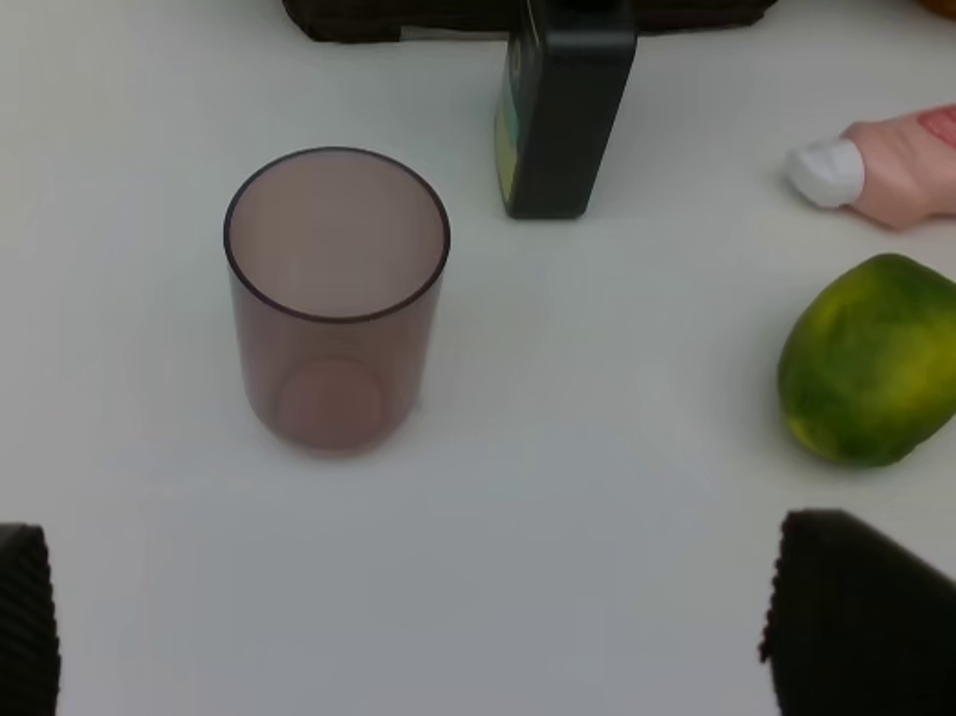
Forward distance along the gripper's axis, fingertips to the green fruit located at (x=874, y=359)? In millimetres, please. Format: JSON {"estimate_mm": 250}
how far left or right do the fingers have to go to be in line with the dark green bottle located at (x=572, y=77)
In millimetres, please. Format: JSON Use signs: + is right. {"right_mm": 73}
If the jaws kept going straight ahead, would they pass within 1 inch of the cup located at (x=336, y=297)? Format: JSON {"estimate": false}
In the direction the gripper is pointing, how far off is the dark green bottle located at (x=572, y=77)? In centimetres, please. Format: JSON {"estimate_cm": 32.3}
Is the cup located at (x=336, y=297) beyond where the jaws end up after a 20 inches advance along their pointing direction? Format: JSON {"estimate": false}
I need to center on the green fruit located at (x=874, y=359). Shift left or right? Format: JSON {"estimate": "right"}
